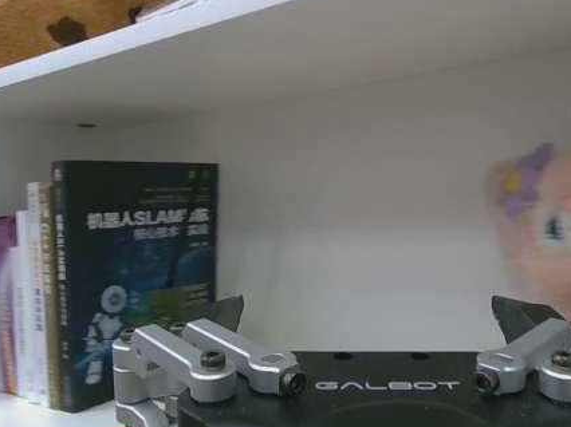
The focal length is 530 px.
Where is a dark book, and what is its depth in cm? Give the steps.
Position in the image: (133, 221)
Edges: (58, 286), (214, 287)
Apparent span = sqrt((214 - 58)^2 + (287 - 286)^2) = 156 px
Real span ≈ 18.3 cm
Depth = focal length * real span / apparent span = 530 * 18.3 / 156 = 62.2 cm
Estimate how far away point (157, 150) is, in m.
0.724
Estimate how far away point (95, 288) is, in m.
0.549
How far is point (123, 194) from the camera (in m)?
0.574
